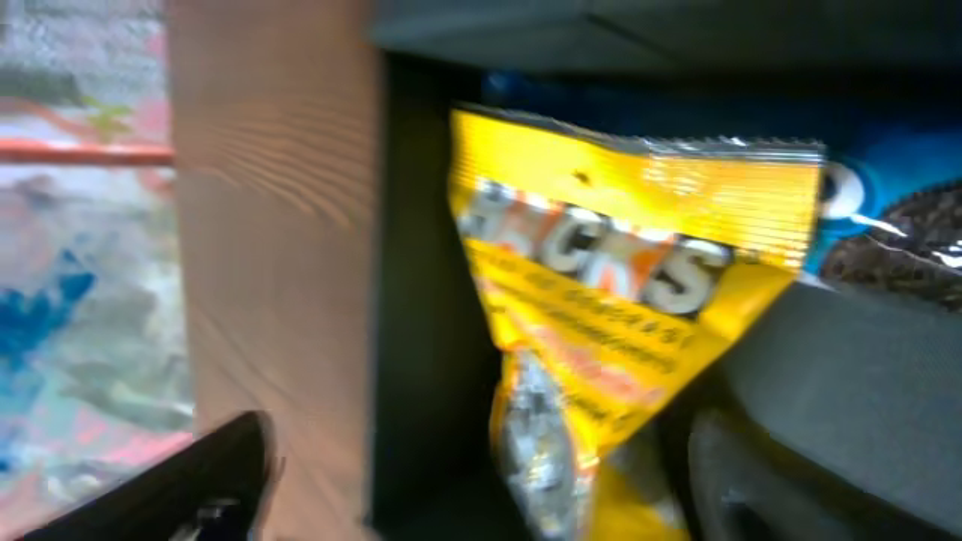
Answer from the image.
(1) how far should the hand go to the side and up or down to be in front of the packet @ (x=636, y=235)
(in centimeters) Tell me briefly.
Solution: 3.9 cm to the right and 2.8 cm up, roughly.
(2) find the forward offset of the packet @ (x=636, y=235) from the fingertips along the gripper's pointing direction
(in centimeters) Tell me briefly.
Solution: 4.2 cm or so.
